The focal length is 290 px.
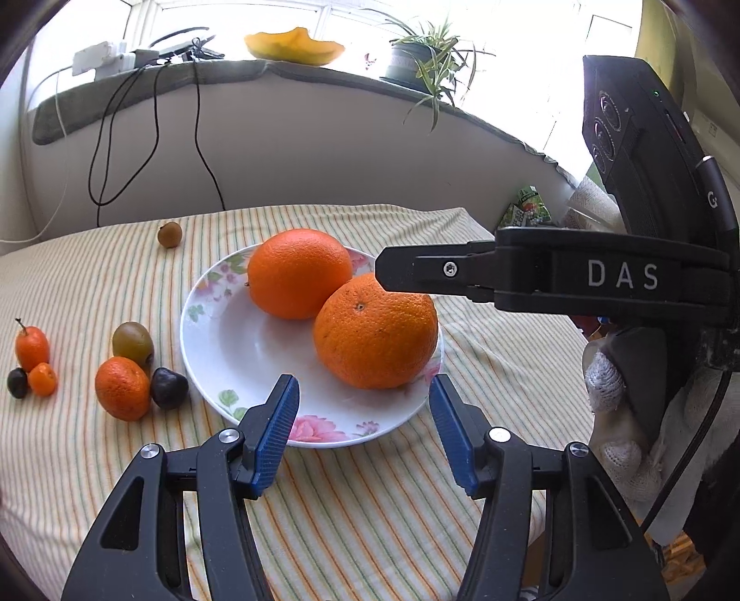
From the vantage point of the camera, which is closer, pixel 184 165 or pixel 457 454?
pixel 457 454

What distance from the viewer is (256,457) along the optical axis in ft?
0.223

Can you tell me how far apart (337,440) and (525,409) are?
17.2 cm

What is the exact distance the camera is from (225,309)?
181mm

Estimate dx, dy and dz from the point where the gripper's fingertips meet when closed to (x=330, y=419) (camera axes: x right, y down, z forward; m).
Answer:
(-0.018, 0.025, 0.012)

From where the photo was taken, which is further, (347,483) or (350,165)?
(350,165)

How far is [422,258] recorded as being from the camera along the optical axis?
99 millimetres

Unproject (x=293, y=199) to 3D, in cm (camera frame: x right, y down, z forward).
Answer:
(-12.7, -19.6, 47.8)

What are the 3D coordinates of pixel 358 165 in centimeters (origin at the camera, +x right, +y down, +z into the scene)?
(-1.0, -26.3, 47.9)

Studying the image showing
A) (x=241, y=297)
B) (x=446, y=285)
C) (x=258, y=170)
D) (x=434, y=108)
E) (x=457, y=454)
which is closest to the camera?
(x=457, y=454)

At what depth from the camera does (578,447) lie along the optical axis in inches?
2.24

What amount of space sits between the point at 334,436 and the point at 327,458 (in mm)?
29

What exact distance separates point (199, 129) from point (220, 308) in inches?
12.91

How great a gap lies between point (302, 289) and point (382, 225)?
213 mm

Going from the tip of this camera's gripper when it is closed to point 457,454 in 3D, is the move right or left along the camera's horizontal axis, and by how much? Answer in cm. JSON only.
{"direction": "right", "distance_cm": 2.8}

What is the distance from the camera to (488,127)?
0.514 meters

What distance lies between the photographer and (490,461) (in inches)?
2.50

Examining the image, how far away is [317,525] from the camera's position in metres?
0.115

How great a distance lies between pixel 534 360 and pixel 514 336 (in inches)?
1.35

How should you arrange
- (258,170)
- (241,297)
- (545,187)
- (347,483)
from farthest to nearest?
(545,187) → (258,170) → (241,297) → (347,483)

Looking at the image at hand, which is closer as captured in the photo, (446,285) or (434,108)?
(446,285)

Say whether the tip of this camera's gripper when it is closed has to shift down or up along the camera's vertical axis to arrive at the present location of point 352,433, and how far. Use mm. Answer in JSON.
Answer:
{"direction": "down", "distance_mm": 28}

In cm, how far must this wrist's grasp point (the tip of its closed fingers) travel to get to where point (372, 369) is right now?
1.3

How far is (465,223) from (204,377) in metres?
0.424

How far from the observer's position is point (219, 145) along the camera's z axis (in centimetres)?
34.3

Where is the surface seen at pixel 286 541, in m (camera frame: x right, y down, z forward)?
(-0.039, 0.119, 0.105)

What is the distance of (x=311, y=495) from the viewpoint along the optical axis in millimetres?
127
